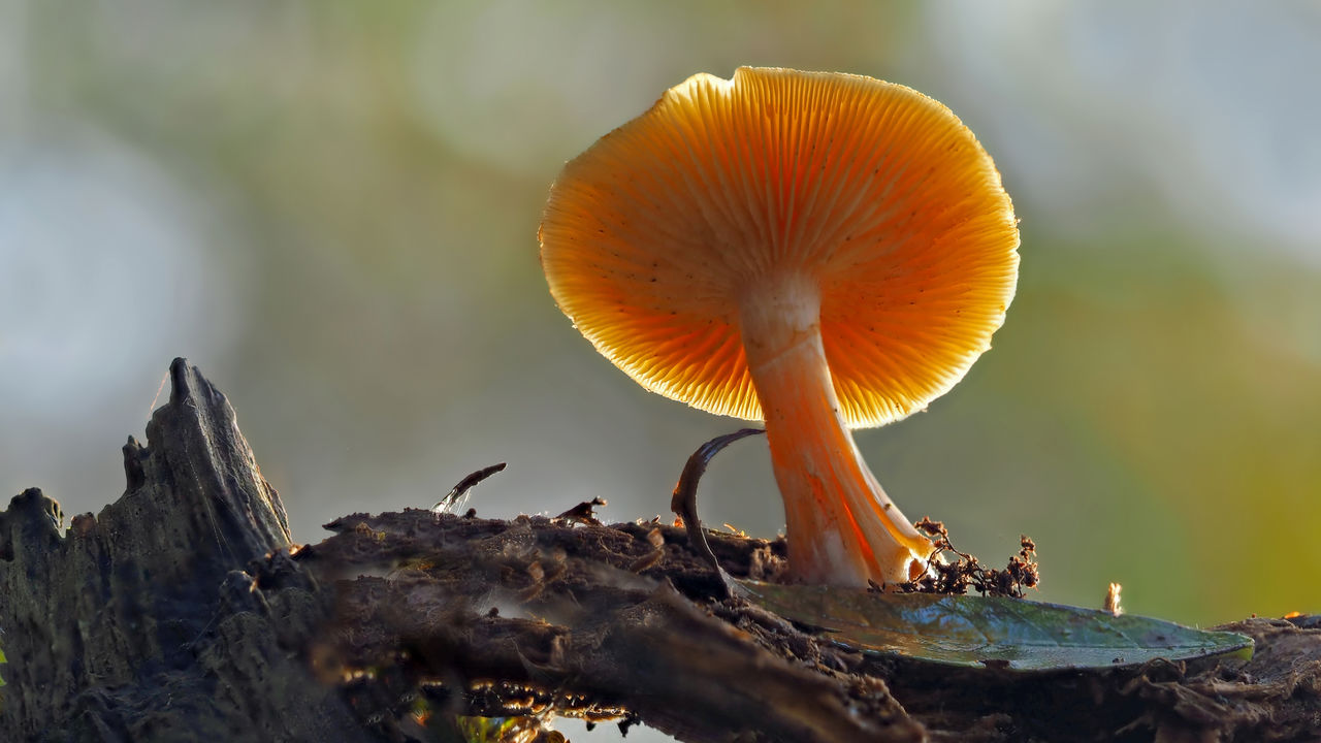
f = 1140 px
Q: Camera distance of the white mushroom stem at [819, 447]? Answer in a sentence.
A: The distance between the lens and the white mushroom stem at [819, 447] is 12.6cm.
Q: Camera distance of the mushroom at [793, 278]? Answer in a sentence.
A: The distance between the lens and the mushroom at [793, 278] is 13.4cm.
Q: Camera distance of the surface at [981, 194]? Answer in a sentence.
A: The distance between the lens and the surface at [981, 194] is 13.1cm.
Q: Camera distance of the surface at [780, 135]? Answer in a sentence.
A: The distance between the lens and the surface at [780, 135] is 12.7cm.
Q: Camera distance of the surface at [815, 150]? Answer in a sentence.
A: The distance between the lens and the surface at [815, 150] is 12.8cm.
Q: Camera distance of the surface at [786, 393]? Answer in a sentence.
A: The distance between the lens and the surface at [786, 393] is 12.9cm.
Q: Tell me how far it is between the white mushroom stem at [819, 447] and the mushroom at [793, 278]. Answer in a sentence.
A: distance from the white mushroom stem at [819, 447] to the mushroom at [793, 278] is roughly 2.1cm
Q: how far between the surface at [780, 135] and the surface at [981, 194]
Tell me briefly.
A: Straight-line distance, the surface at [780, 135] to the surface at [981, 194]: 2.5cm.
